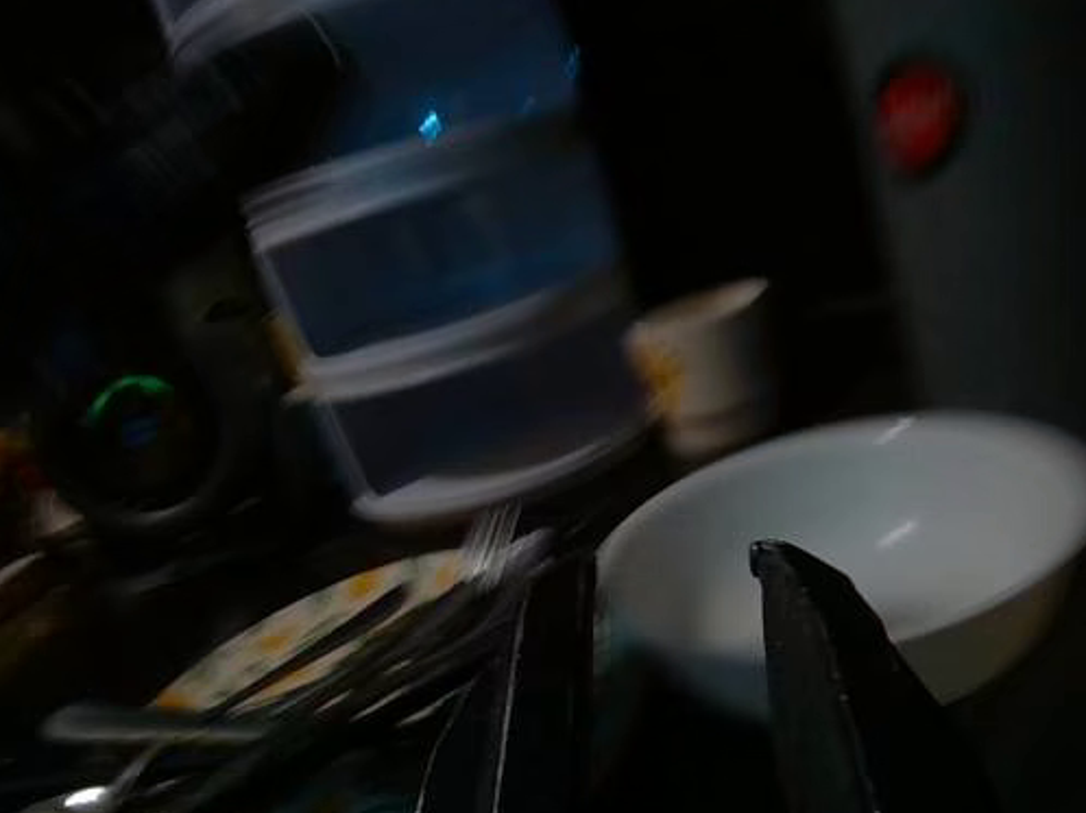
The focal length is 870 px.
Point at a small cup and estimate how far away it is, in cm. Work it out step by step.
Position in the image: (709, 362)
Edge pixels: (651, 396), (770, 349)
Size in the image = √((770 - 651)² + (396 - 349)²) = 128 px
Actual size ≈ 7.6 cm
Depth = focal length · actual size / size in the image = 870 · 7.6 / 128 = 51.7 cm
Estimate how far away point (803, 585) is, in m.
0.093
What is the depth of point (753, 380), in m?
0.511
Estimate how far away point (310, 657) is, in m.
0.376
